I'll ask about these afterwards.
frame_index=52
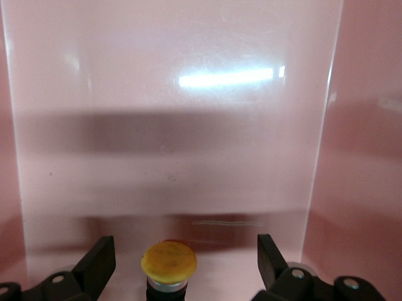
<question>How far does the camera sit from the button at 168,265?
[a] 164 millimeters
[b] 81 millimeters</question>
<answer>[a]</answer>
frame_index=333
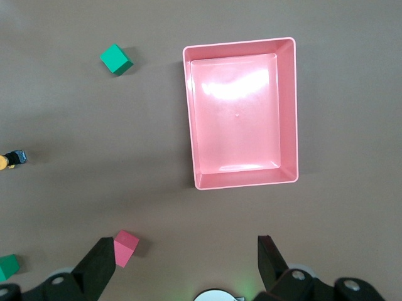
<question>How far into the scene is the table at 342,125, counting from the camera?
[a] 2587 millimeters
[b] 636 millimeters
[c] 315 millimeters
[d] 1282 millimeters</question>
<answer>[b]</answer>
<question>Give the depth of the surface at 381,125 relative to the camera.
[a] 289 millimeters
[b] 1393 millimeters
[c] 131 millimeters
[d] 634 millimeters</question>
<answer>[d]</answer>
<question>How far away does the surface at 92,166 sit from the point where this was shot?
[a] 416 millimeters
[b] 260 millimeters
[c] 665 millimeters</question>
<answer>[c]</answer>
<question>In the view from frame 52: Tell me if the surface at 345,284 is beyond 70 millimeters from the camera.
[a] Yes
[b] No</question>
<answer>[a]</answer>
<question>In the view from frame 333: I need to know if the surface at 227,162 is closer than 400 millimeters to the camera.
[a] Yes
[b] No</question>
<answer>[b]</answer>
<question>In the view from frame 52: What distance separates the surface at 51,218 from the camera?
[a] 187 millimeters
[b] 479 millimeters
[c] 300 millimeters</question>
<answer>[a]</answer>
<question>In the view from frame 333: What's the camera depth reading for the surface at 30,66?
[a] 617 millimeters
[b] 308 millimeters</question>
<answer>[a]</answer>
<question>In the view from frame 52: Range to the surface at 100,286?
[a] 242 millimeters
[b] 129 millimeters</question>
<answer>[b]</answer>
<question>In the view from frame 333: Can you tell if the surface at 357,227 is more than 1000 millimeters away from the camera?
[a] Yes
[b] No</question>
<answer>[b]</answer>
